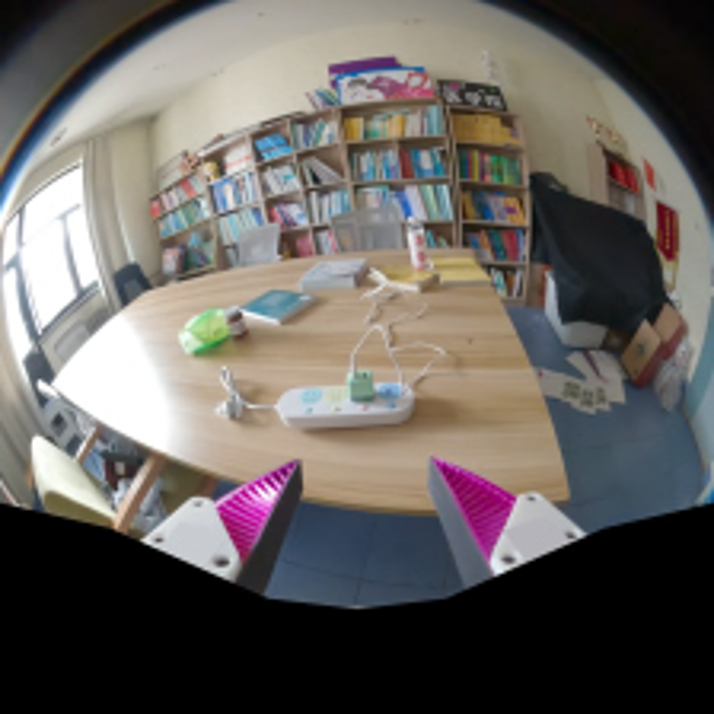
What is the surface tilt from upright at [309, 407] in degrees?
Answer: 89 deg
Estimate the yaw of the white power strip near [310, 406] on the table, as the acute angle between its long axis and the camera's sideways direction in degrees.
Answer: 1 deg
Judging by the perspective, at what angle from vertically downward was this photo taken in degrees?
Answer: 55 deg
